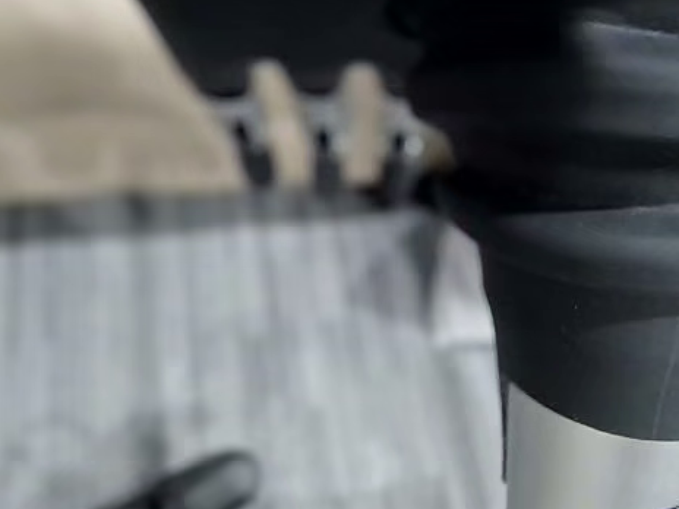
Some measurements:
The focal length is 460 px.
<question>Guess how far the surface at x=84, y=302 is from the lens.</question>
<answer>68.1 centimetres, roughly.</answer>
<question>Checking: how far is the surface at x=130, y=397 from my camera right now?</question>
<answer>Looks like 64.0 centimetres.</answer>
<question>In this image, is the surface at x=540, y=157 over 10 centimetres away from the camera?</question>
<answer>no</answer>
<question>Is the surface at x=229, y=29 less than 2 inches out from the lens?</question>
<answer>no</answer>
